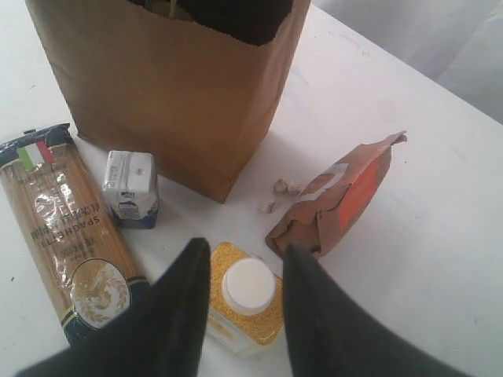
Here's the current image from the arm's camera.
Prompt: Which side should I shove the brown pouch located at (x=335, y=198) from, left or right, so it slides out of the frame across the more distant side edge?
Response: Right

Prompt: After a left-right flip of the image, is the bottle located at (x=245, y=316) to the right or left of the brown pouch located at (x=335, y=198)?
Response: Right

